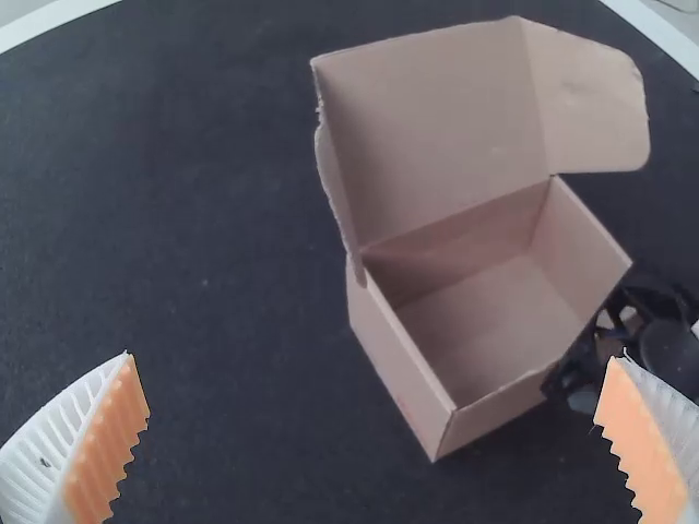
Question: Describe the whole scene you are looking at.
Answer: An empty cardboard box with its lid open sits on a dark surface. A black object is partly hidden behind the box on the right. Your two white gripper fingers with orange pads reach in from the lower left and lower right.

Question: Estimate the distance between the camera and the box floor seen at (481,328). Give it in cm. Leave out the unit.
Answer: 45.9

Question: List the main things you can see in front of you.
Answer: Open cardboard box, black object, gripper fingers, dark surface

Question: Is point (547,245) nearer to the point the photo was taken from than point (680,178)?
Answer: Yes.

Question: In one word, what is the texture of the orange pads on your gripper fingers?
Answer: Ridged

